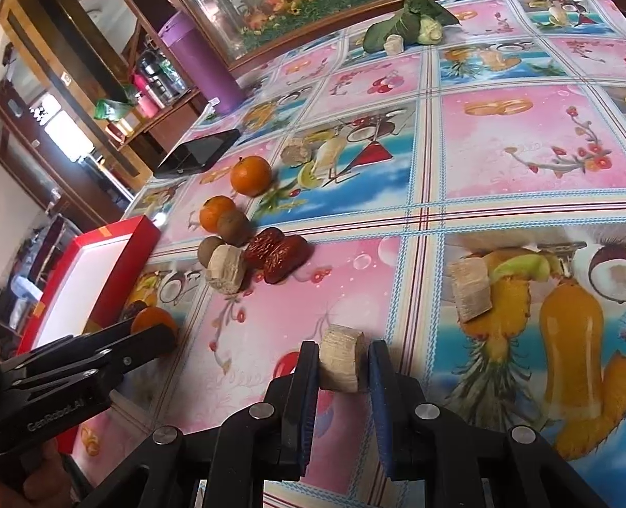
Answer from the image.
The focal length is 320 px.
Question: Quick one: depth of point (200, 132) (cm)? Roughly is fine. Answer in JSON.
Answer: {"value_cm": 52}

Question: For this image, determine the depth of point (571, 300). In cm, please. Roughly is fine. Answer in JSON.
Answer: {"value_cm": 10}

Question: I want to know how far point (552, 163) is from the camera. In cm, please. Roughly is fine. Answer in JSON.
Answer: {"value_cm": 14}

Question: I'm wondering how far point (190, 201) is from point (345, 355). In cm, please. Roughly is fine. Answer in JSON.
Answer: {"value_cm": 29}

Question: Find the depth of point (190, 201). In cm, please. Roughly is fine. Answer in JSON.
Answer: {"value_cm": 34}

